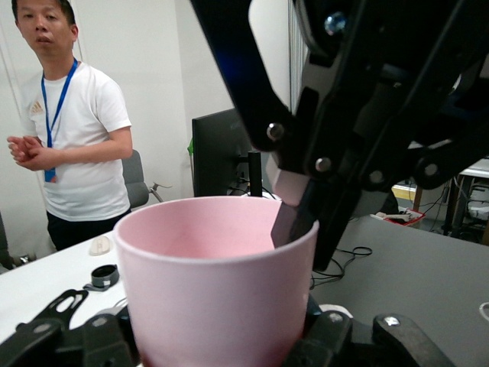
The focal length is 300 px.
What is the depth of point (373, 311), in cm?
71.7
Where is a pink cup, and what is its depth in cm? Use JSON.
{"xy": [218, 298], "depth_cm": 8.8}
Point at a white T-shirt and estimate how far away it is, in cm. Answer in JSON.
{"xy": [89, 191], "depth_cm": 116.0}
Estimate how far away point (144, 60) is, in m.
2.284
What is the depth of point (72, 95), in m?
1.078
